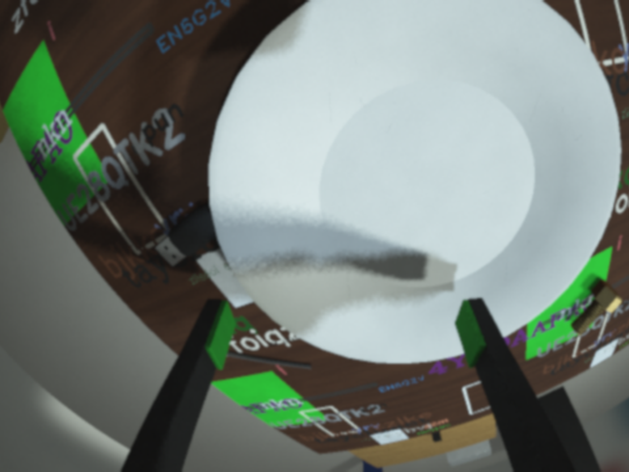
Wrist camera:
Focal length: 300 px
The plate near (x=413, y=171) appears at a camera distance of 101 mm.
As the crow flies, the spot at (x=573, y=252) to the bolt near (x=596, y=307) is 75 mm.
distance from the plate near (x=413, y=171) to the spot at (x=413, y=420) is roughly 219 mm
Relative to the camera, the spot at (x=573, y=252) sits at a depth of 97 mm.
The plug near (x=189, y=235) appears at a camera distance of 117 mm.
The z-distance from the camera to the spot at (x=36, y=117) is 99 mm.
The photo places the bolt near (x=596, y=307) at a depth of 123 mm.
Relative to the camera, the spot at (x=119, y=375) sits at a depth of 1663 mm.
